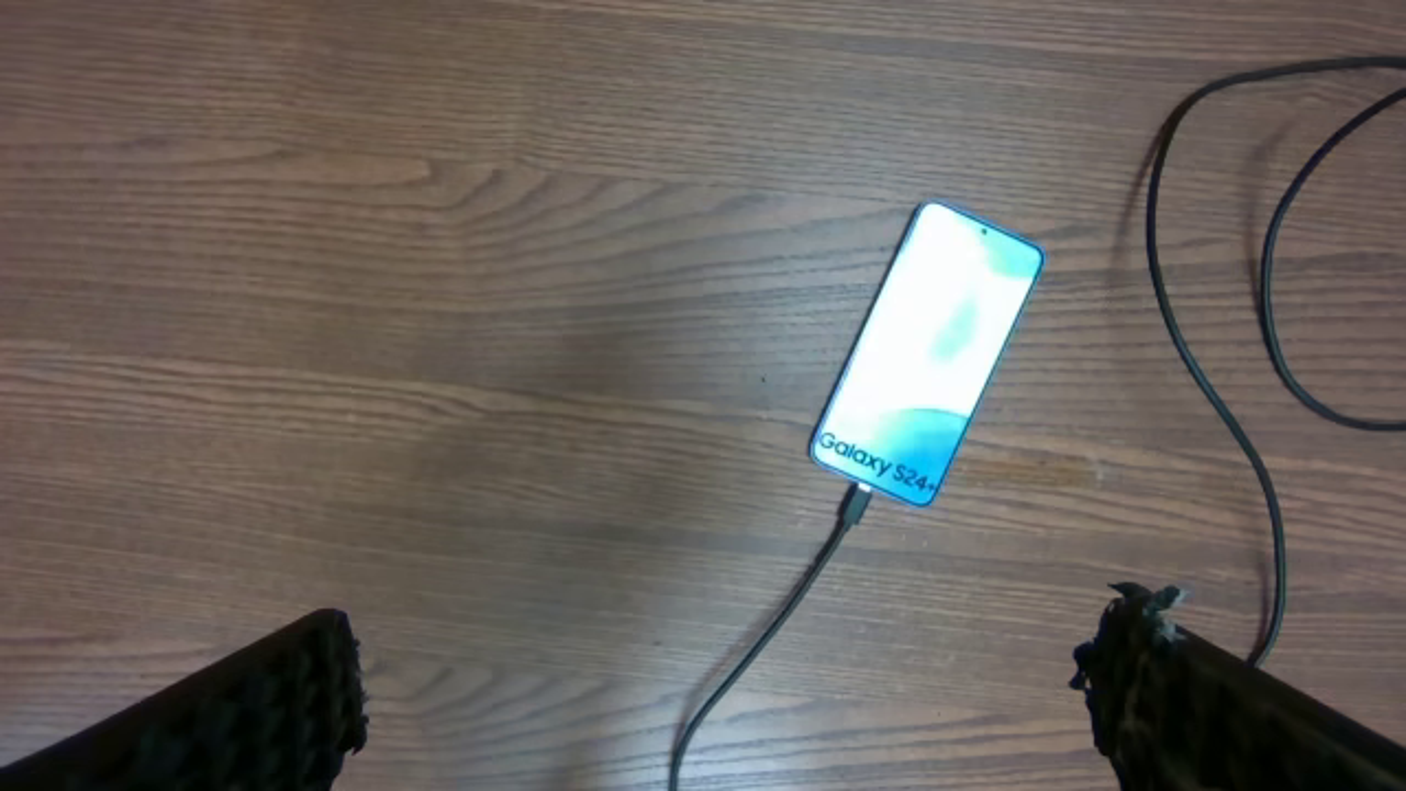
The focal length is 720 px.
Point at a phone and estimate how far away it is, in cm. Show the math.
Location: (958, 284)
Edge pixels: (866, 484), (986, 222)
Size in the image = sqrt((986 - 866)^2 + (484 - 222)^2) = 288 px
True size: about 15.7 cm
Depth = focal length * true size / size in the image = 720 * 15.7 / 288 = 39.2 cm
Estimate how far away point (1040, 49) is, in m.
0.391
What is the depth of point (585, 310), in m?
0.398
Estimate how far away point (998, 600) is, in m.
0.408
